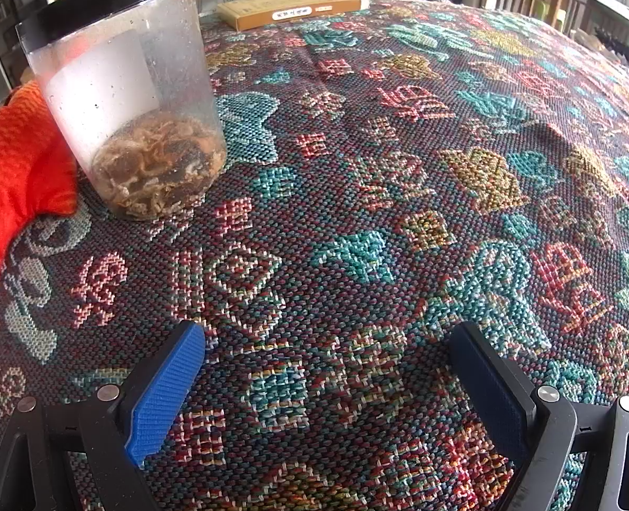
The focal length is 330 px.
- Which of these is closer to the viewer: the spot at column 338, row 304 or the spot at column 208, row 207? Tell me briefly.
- The spot at column 338, row 304 is in front.
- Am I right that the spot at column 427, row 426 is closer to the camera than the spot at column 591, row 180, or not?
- Yes.
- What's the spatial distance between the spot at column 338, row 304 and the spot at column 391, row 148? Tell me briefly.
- 4.1 inches
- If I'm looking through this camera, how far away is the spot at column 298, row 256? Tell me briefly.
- 5.5 inches or so.
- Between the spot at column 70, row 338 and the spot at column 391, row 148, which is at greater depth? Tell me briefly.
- The spot at column 391, row 148.
